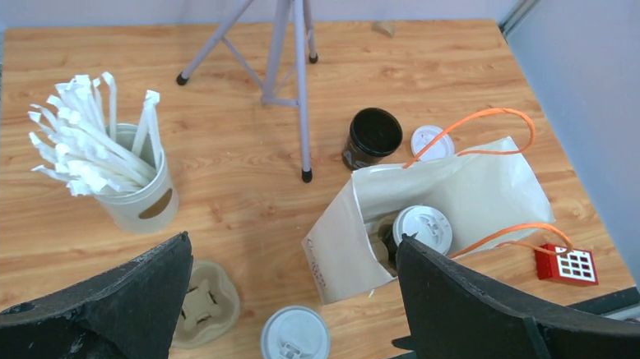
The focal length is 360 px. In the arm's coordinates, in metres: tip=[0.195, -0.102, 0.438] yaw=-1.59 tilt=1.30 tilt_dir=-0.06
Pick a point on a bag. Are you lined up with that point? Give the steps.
Bag: at (479, 184)
Spot straight below the gripper: (246, 320)
Error right in the picture: about 0.280 m
Error up in the picture: about 0.160 m
Picture right, in the arm's axes = (cos(yaw), sin(yaw)) = (cos(-1.59), sin(-1.59)) = (-0.019, -1.000)
Picture up, in the arm's axes = (-sin(yaw), cos(yaw)) = (1.000, -0.019)
Move = error right * picture right + error up * picture up = 0.280 * (-0.019, -1.000) + 0.160 * (1.000, -0.019) = (0.155, -0.283) m
New position = tip + move = (0.195, -0.102) + (0.155, -0.283) = (0.350, -0.385) m
Distance to move = sqrt(0.155^2 + (-0.283)^2) = 0.323 m
Lined up (within 0.02 m)? 0.323 >= 0.02, so no
